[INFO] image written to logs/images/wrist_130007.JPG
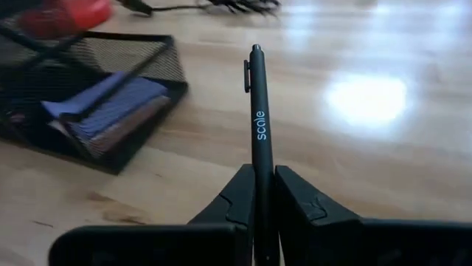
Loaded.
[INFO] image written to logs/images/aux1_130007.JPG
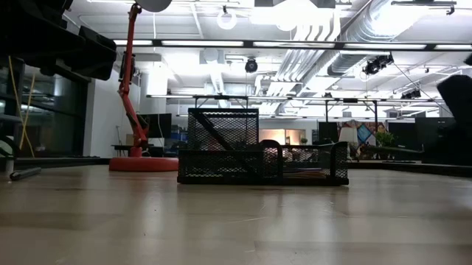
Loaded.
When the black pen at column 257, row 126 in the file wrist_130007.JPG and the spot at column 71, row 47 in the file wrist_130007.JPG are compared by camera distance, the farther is the spot at column 71, row 47 in the file wrist_130007.JPG.
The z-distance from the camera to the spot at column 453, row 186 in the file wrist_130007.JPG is five inches.
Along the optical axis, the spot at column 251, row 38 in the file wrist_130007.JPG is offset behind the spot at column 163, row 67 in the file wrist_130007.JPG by four inches.
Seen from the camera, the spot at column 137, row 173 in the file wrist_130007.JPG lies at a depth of six inches.
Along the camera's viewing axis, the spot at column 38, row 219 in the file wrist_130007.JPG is six inches out.
